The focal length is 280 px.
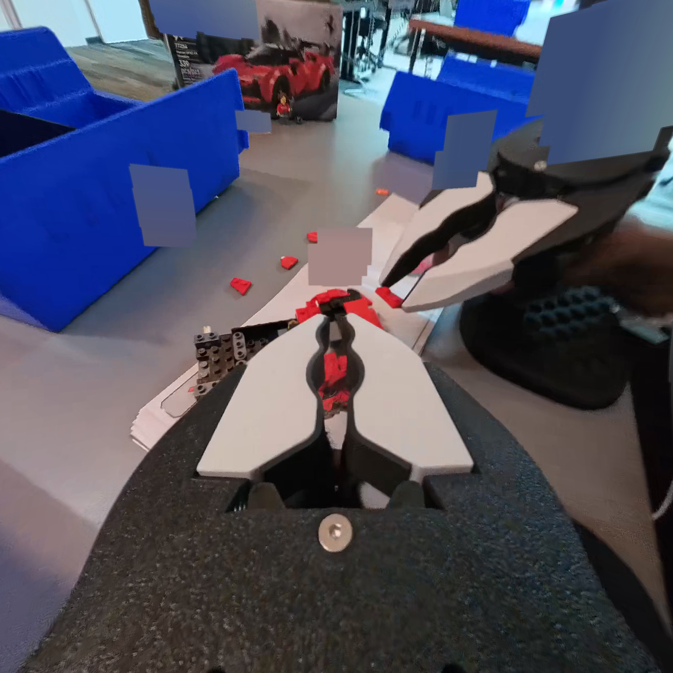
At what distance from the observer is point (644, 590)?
0.435 ft

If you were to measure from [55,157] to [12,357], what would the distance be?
0.130 m

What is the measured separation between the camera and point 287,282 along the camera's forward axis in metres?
0.259

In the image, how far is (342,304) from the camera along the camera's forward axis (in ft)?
0.665

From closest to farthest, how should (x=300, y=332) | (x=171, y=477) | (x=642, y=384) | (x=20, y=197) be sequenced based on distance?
(x=171, y=477)
(x=300, y=332)
(x=20, y=197)
(x=642, y=384)

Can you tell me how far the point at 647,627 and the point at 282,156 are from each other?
54.5 cm

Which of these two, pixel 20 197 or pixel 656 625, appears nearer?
pixel 656 625

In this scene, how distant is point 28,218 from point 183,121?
145 millimetres

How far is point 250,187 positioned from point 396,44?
5693mm

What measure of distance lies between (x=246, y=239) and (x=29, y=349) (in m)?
0.187

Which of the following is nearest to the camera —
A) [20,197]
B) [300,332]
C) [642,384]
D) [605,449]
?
[300,332]

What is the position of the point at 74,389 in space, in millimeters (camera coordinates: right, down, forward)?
(-164, 33, 177)

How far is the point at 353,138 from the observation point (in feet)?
1.635

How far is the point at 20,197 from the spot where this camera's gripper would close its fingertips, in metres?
0.180

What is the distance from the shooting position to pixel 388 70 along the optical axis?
380.7cm

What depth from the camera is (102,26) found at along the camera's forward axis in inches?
130.98

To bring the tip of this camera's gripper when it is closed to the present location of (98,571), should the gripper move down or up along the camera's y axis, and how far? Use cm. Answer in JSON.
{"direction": "down", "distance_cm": 5.0}

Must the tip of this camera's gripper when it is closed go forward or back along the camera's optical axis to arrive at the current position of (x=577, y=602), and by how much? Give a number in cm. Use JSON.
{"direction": "back", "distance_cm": 10.0}

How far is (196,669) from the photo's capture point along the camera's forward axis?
0.037 meters

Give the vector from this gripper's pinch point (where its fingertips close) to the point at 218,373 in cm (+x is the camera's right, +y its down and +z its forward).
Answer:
(-7.7, 3.4, 4.2)

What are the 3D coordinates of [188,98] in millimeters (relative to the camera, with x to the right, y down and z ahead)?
(-122, -195, 231)

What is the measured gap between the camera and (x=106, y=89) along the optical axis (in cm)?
250.4

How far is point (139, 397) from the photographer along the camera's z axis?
179mm

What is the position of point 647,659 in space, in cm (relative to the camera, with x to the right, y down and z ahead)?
(4.4, 4.6, 4.0)

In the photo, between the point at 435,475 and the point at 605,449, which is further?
the point at 605,449

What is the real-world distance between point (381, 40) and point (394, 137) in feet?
15.104

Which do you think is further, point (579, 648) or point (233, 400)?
point (233, 400)
